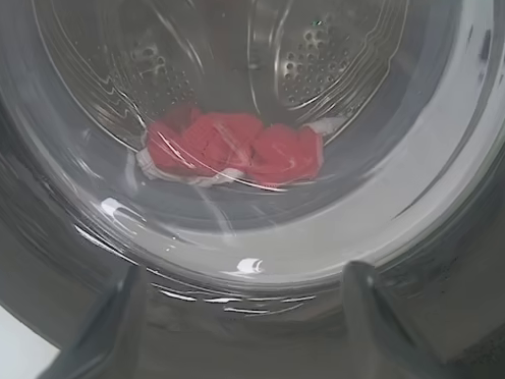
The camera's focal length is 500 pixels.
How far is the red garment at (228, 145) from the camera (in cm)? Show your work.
Physical size ≈ 15.4 cm
Edge pixels: (147, 135), (321, 157)
Size in pixels = sqrt((321 - 147)^2 + (157 - 135)^2) = 175 px
Depth = focal length * physical size / size in pixels = 500 * 15.4 / 175 = 44.0 cm
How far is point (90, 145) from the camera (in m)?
0.40
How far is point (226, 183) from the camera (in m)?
0.45
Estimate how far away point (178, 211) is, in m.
0.42
